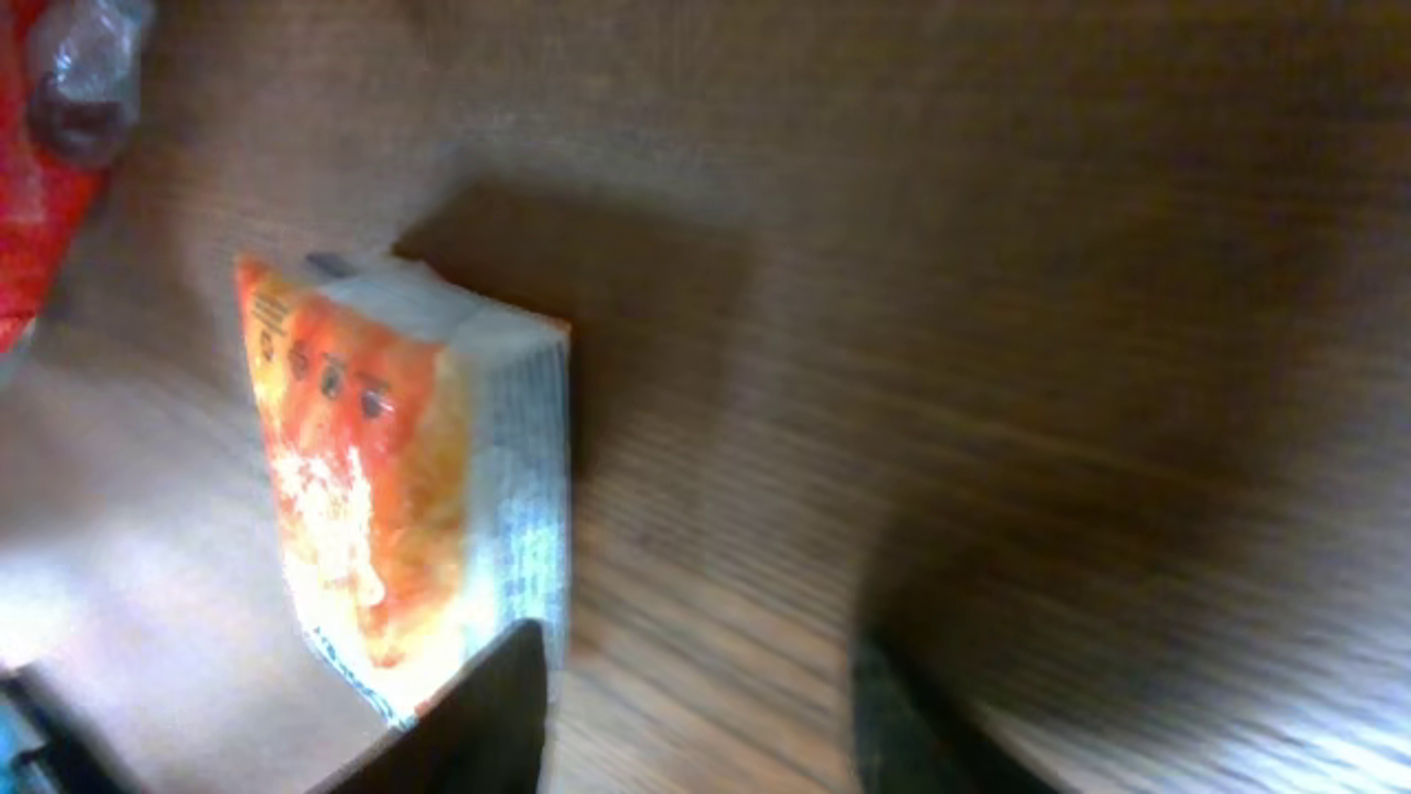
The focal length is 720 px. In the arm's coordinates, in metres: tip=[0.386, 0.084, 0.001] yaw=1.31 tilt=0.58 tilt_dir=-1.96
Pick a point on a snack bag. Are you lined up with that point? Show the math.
Snack bag: at (408, 373)
Where the gripper would land: (748, 604)
Offset right in the image ≈ -0.039 m
Offset up in the image ≈ 0.035 m
Image right, in the arm's axes = (cos(yaw), sin(yaw)) = (cos(1.31), sin(1.31)) = (0.258, 0.966)
Image up, in the arm's axes = (-sin(yaw), cos(yaw)) = (-0.966, 0.258)
Move = offset right × image right + offset up × image up = -0.039 × (0.258, 0.966) + 0.035 × (-0.966, 0.258) = (-0.044, -0.029) m
Target = tip + move = (0.386, 0.084) + (-0.044, -0.029) = (0.342, 0.055) m
Length of the move = √((-0.044)² + (-0.029)²) = 0.053 m
Lined up (within 0.02 m)? 0.053 ≥ 0.02, so no
